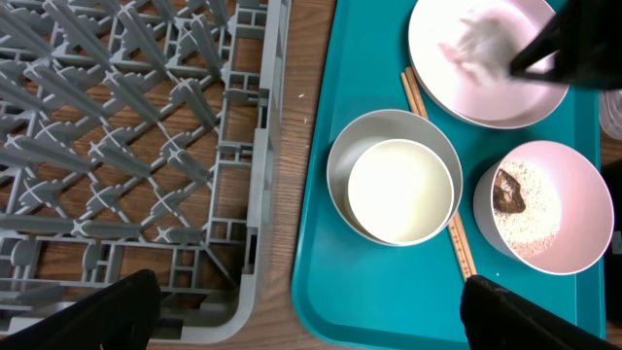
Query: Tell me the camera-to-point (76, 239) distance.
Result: 10.5 inches
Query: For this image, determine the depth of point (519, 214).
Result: 12.3 inches
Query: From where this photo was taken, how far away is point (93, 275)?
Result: 10.2 inches
